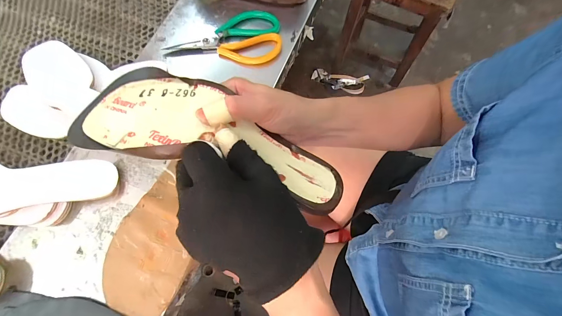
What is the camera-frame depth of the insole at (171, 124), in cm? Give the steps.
Edges: (79, 113), (342, 188)
Actual size across the line of sight ≈ 24.1 cm
Size in pixels = √((342 − 79)² + (188 − 113)²) = 273 px
Focal length ≈ 260 px
Distance = focal length × actual size ÷ size in pixels = 260 × 24.1 ÷ 273 = 23.0 cm
